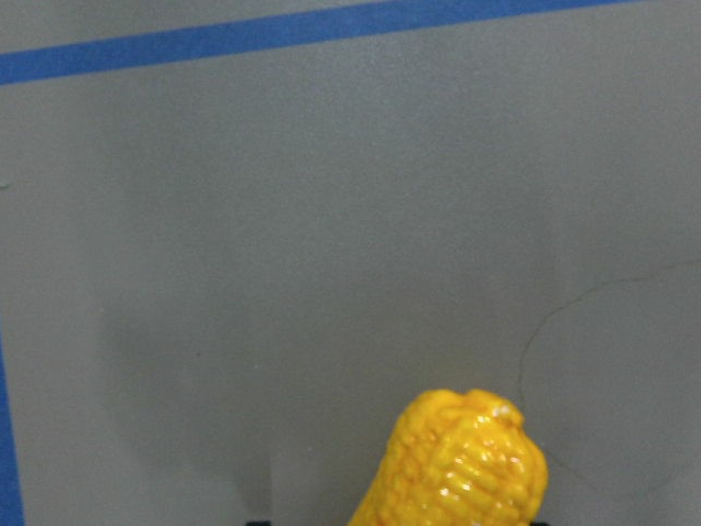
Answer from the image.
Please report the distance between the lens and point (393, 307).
167 mm

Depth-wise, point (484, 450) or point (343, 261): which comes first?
Point (484, 450)

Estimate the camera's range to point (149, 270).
168 mm

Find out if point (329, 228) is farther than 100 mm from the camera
Yep

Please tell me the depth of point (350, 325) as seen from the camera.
167 mm

